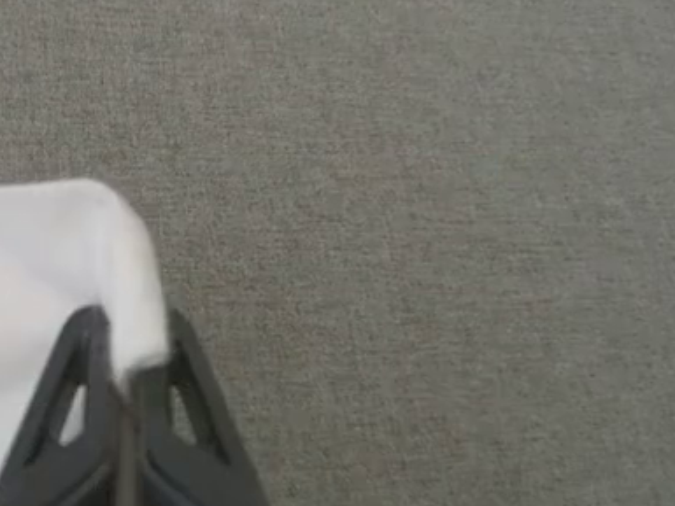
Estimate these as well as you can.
- Which of the spot at column 454, row 0 and the spot at column 341, row 88 is at the greater distance from the camera?
- The spot at column 454, row 0.
- Which is farther from the spot the photo was taken from, the spot at column 16, row 249 or the spot at column 386, row 77?
- The spot at column 386, row 77.
- Calculate the distance from the spot at column 18, row 132 to the spot at column 454, row 0. Report lengths in metres.
- 0.154 m.
- i need the depth for the spot at column 18, row 132
Report lengths in metres.
- 0.202 m.
- how far is it the spot at column 341, row 88 to the spot at column 369, row 116
Report lengths in metres.
- 0.012 m.
- Estimate the camera's range to the spot at column 369, row 116. Report lengths in metres.
- 0.248 m.
